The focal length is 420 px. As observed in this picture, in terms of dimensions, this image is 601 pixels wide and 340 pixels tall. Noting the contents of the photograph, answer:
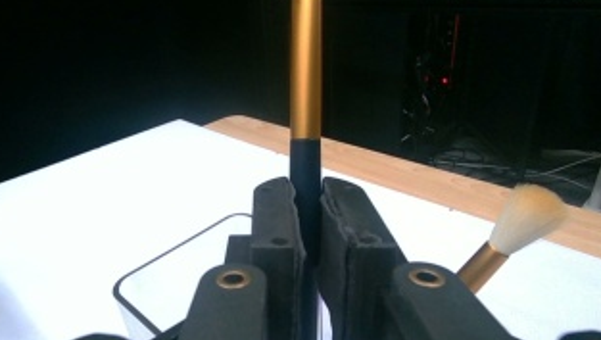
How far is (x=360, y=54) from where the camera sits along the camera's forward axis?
1.51 m

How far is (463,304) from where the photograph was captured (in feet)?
0.20

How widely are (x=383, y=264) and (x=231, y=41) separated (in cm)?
129.1

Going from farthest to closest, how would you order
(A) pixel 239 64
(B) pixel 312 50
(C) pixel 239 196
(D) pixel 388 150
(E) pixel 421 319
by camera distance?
(D) pixel 388 150, (A) pixel 239 64, (C) pixel 239 196, (B) pixel 312 50, (E) pixel 421 319

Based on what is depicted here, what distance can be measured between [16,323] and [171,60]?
36.92 inches

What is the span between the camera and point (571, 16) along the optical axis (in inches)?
34.52

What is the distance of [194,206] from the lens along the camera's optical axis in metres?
0.38

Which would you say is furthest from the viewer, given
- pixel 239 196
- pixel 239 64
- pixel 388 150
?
pixel 388 150

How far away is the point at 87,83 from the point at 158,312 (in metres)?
0.90

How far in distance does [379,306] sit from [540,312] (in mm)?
226

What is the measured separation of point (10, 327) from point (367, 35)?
1.41 metres

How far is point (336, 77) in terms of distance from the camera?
5.135ft

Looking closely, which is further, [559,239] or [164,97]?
[164,97]

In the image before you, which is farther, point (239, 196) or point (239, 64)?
point (239, 64)

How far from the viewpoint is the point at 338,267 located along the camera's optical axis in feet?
0.26

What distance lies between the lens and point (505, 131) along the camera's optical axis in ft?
5.51

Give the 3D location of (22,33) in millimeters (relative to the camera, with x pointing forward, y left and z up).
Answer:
(784, 544, 267)

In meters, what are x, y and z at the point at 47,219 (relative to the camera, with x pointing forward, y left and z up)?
(0.364, 0.232, -0.046)

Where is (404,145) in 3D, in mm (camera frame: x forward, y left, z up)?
(1720, -413, 98)

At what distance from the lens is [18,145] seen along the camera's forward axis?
80.9cm

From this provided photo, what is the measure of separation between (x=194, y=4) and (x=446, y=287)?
47.46 inches

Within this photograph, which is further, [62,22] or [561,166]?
[561,166]

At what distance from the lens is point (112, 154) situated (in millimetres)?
493
